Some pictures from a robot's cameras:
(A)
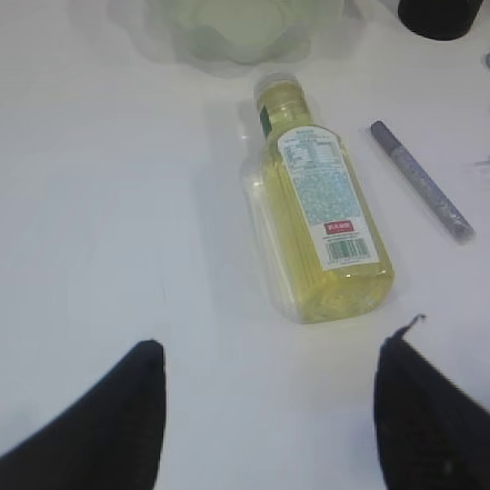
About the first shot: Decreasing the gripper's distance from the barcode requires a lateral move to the right.
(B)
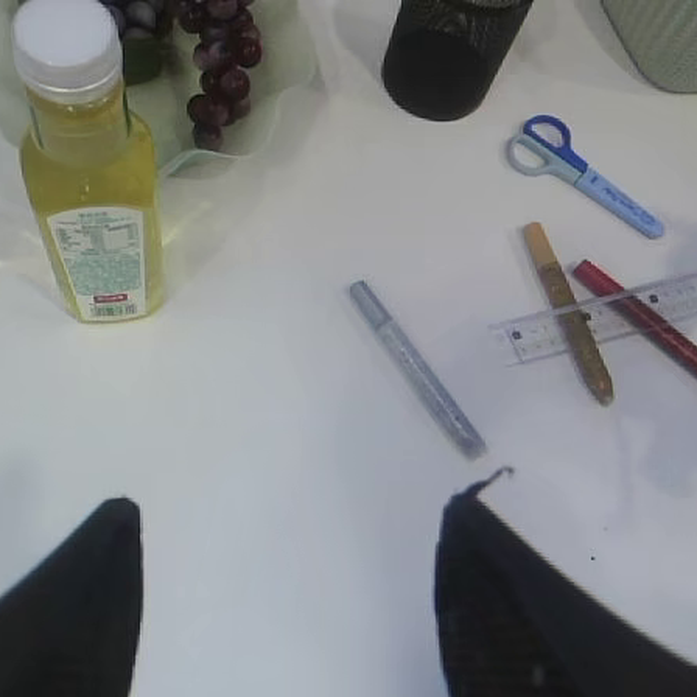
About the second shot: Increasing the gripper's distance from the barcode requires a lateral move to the right.
